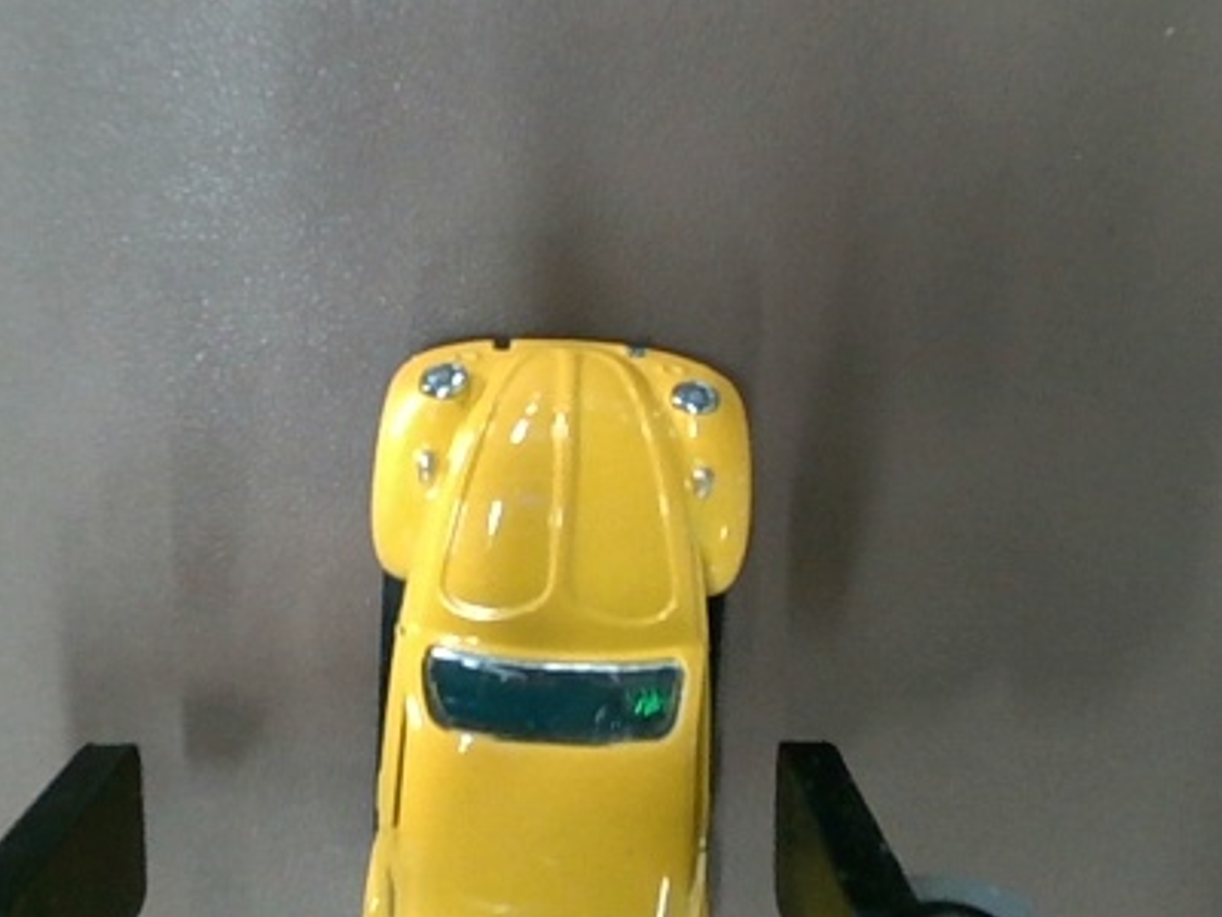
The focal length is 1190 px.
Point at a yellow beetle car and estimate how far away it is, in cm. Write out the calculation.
Pixel: (542, 716)
Edges: (383, 691), (710, 700)
Apparent size = √((710 − 383)² + (700 − 691)²) = 327 px
Actual size ≈ 3.7 cm
Depth = focal length × actual size / apparent size = 1190 × 3.7 / 327 = 13.5 cm
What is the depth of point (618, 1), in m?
0.150
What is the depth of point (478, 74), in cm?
15.1
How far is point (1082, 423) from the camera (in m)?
0.155
